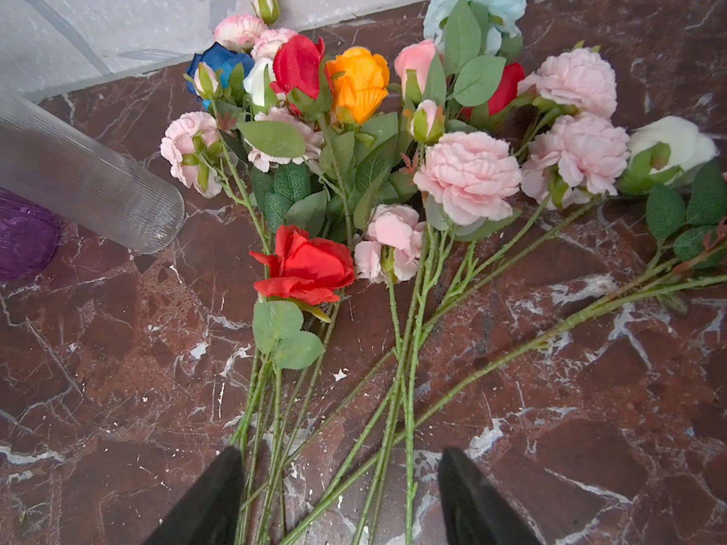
The red bloom @ (296, 64) is not as close as the pink bloom @ (469, 174) to which side edge of the photo, left or right?
=> right
If the pink bloom @ (469, 174) were moved to the other side of the red bloom @ (296, 64), which way would it travel in the picture, left or right?
=> left
Treating the picture as a map oriented with south at the top, which is further south: the pink bloom @ (469, 174) or the red rose @ (312, 268)?
=> the pink bloom
